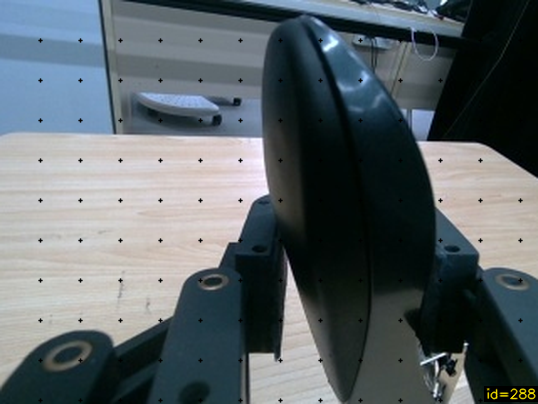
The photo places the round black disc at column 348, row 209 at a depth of 6.3 cm.
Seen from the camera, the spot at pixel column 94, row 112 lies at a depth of 138.5 cm.
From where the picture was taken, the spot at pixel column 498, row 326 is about 5.9 cm away.
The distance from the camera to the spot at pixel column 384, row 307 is 6.7 cm.
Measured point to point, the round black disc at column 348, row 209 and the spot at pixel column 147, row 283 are 27.9 cm apart.
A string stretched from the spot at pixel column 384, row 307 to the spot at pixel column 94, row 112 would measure 151.0 cm.
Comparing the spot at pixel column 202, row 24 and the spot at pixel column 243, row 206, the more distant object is the spot at pixel column 202, row 24.
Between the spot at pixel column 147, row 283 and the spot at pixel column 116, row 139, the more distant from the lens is the spot at pixel column 116, row 139.
